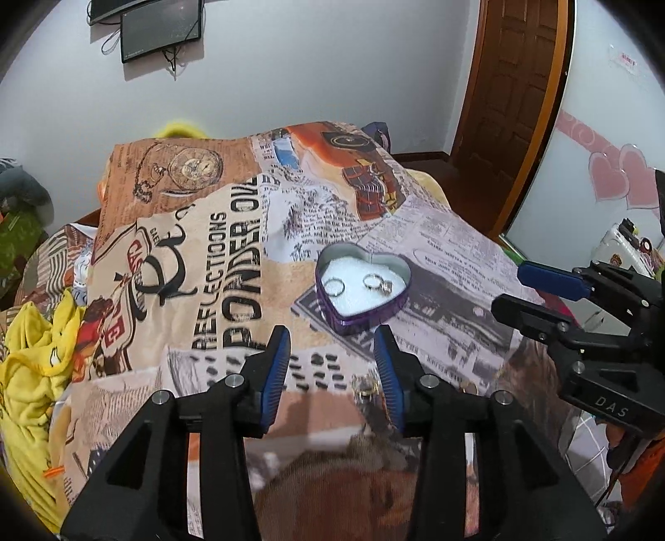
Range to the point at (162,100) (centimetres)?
83.0 cm, roughly.
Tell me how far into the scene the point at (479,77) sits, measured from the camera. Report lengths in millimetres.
1306 mm.
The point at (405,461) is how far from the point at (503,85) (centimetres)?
About 212.9 cm.
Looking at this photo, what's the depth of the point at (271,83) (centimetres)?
It's 105.2 cm away.
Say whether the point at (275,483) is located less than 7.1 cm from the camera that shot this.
No.
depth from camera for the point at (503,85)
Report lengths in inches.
The camera is 45.8 in from the point at (503,85).
